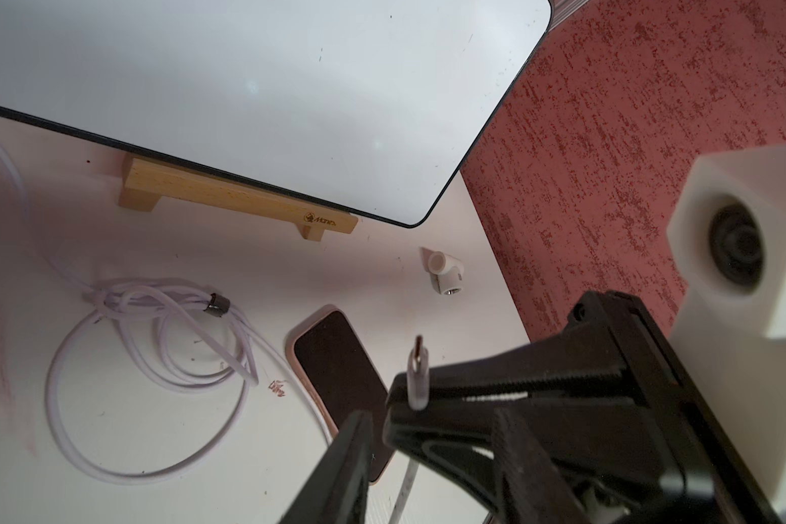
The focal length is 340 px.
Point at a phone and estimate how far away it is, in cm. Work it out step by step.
Position in the image: (327, 356)
Edges: (322, 415), (381, 380)
Size in the image = √((381 − 322)² + (415 − 380)²) = 69 px
Real size ≈ 7.0 cm
Distance = focal length × real size ÷ size in the image = 340 × 7.0 ÷ 69 = 34.5 cm
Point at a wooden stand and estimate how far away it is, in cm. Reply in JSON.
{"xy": [152, 179], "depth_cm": 23.1}
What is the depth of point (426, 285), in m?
0.522
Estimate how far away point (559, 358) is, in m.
0.128
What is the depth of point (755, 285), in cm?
8.7
